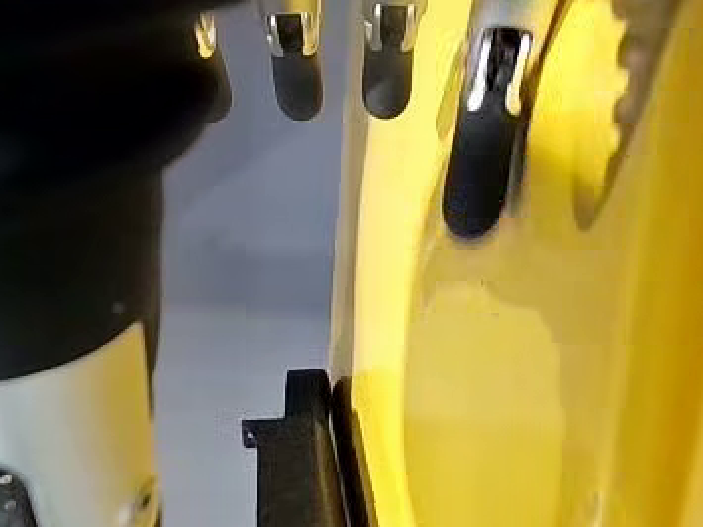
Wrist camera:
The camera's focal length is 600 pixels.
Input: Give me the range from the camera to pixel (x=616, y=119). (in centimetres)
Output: Around 9.5 cm.
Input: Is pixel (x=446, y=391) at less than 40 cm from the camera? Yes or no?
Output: yes
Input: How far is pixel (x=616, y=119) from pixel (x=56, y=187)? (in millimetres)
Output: Around 82 mm.
